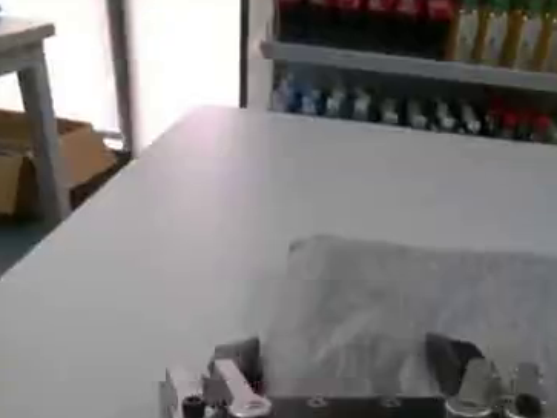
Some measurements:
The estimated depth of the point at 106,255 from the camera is 11.9in.
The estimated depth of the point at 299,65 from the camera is 60.4in.
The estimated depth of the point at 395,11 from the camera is 46.8in.
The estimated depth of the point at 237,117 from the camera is 21.3in.
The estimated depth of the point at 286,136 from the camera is 19.6in.
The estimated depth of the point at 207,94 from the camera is 79.5in.
